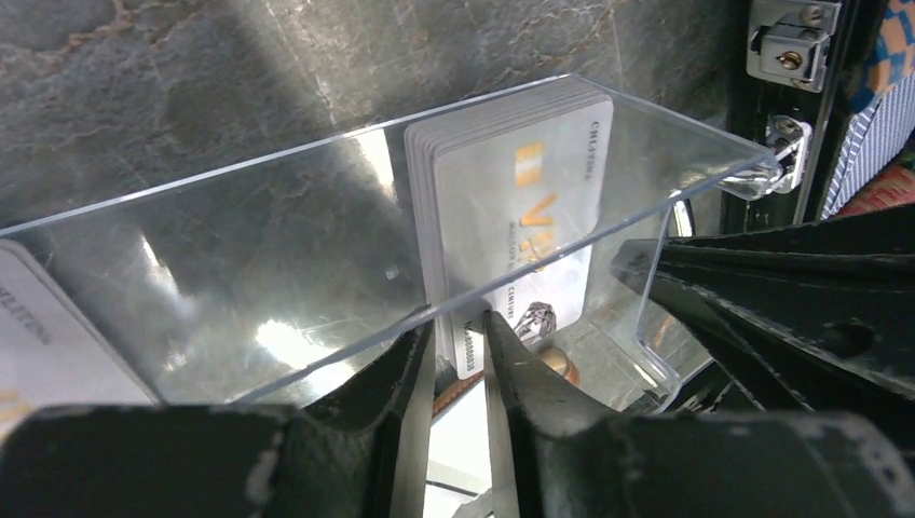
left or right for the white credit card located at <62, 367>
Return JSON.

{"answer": "left"}

